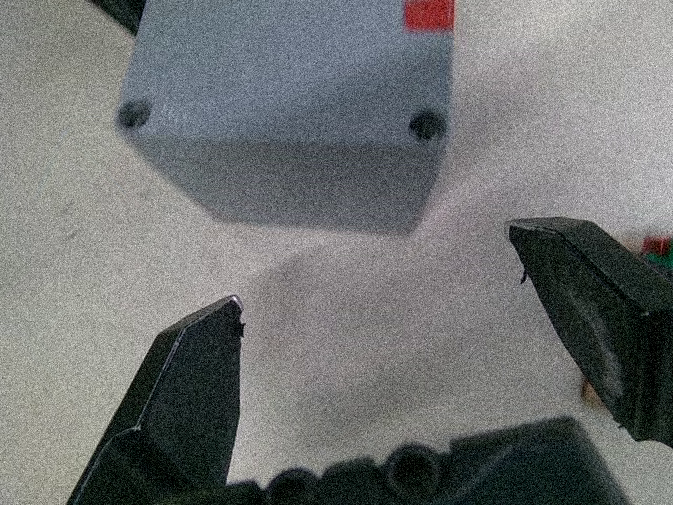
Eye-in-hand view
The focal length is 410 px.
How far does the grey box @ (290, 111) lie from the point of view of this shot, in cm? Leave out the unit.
8.0

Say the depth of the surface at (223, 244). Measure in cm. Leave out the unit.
12.5

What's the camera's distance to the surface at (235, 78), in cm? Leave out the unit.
8.1

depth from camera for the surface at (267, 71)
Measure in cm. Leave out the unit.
8.1

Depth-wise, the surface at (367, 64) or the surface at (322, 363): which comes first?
surface at (367, 64)

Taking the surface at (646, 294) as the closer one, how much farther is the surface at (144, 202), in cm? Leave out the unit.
6.4

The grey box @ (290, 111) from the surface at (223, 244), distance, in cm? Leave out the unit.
5.8

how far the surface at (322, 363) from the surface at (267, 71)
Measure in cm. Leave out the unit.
7.7

